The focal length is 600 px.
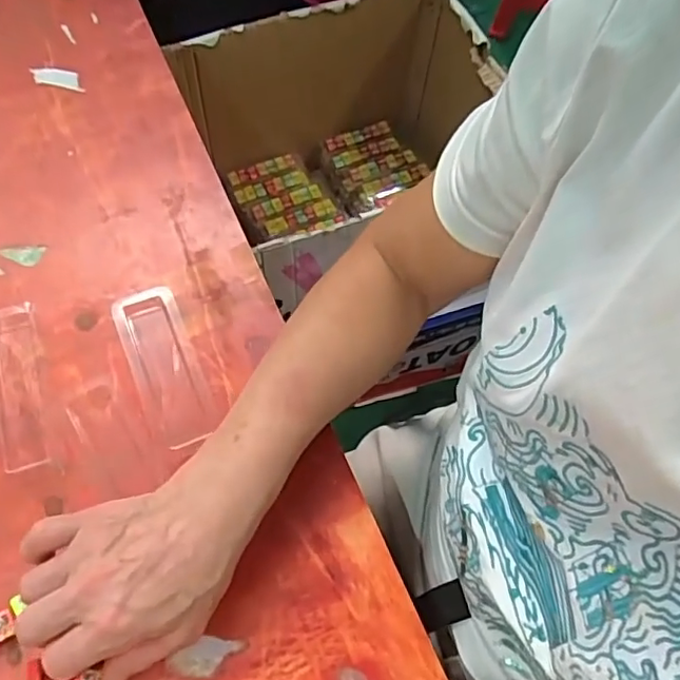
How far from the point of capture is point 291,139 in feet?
3.406

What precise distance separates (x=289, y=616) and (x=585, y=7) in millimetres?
343

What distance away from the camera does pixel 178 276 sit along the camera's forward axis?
1.547 ft

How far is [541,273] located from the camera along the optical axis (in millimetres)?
273

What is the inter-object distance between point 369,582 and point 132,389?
213mm

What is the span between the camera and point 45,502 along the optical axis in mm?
383

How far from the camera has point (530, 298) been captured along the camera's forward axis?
0.907 ft

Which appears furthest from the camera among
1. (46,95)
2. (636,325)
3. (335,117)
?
(335,117)

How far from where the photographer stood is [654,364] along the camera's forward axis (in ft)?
0.680

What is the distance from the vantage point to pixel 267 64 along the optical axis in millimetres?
889

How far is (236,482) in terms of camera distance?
0.336 m

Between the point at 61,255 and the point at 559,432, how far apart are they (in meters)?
0.405

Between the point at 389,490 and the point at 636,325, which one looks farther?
the point at 389,490

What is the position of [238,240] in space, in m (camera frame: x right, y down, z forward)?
(-0.085, -0.082, 0.498)

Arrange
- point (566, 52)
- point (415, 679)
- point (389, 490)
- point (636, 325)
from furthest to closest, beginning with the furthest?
point (389, 490), point (415, 679), point (566, 52), point (636, 325)

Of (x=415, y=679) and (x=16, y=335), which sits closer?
(x=415, y=679)

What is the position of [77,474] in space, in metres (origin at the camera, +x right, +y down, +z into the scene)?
(-0.178, 0.091, 0.395)

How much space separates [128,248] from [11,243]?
9.7 centimetres

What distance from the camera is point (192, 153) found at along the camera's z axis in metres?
0.558

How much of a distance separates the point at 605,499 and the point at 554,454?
0.088 feet

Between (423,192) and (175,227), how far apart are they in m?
0.236

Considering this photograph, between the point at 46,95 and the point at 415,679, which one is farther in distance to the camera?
the point at 46,95

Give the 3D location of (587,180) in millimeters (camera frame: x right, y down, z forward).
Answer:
(100, -64, 249)
